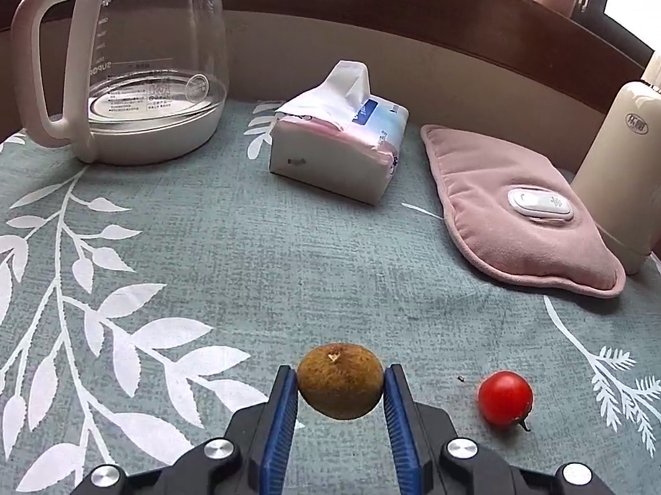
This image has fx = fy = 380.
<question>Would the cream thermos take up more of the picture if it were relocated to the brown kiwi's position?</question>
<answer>yes</answer>
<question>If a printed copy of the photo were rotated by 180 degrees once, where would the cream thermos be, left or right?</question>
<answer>left</answer>
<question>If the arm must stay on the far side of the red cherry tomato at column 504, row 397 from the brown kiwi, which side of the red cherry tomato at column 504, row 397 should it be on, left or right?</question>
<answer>right</answer>
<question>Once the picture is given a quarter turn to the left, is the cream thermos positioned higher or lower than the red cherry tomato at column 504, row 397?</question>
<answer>higher</answer>
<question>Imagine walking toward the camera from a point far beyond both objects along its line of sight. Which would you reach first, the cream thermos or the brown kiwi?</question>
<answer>the cream thermos</answer>
